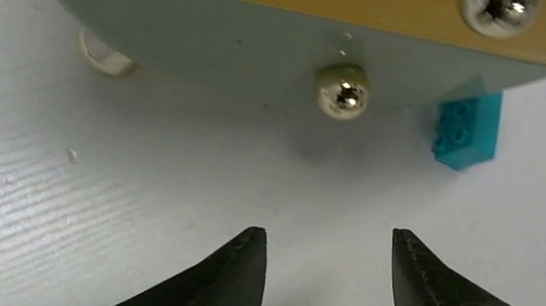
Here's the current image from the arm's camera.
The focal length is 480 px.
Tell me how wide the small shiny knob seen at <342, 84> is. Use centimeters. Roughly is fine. 2 cm
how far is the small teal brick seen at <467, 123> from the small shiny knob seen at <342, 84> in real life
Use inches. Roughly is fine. 5 in
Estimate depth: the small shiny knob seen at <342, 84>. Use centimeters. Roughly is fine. 18 cm
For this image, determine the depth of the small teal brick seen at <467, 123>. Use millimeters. 275 mm
